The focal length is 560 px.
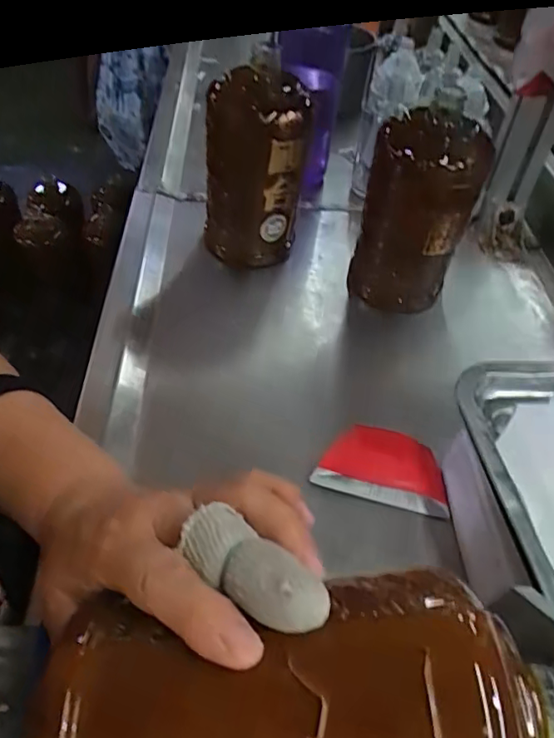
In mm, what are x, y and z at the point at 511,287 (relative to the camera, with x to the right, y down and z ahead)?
(226, -79, 536)

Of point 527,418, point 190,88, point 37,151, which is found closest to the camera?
point 527,418

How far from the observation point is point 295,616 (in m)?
0.18

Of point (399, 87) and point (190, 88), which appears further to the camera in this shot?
point (190, 88)

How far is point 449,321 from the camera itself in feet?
1.85

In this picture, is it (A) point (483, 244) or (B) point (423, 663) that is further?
(A) point (483, 244)

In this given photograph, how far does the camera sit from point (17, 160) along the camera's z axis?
1.02 metres

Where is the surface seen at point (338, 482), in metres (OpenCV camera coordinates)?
(0.041, 0.077, 0.377)

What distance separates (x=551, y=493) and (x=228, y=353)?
36.6cm

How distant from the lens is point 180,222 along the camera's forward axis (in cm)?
58.5

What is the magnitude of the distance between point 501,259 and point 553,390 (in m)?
0.25

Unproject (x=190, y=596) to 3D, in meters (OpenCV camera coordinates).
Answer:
(-0.029, 0.077, 0.188)

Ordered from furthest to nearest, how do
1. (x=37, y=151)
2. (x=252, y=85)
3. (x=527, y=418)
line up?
1. (x=37, y=151)
2. (x=252, y=85)
3. (x=527, y=418)

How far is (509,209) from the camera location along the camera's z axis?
0.59 metres

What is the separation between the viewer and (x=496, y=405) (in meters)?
0.36

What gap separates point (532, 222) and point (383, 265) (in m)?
0.23

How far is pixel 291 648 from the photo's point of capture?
181 millimetres

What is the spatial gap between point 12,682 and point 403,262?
423 millimetres

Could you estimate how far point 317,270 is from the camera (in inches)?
22.12

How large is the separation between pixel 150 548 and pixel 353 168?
0.57 meters

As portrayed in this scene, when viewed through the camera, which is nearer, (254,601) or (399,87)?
(254,601)

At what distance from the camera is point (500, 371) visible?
1.229 ft

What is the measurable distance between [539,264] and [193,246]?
0.35 m
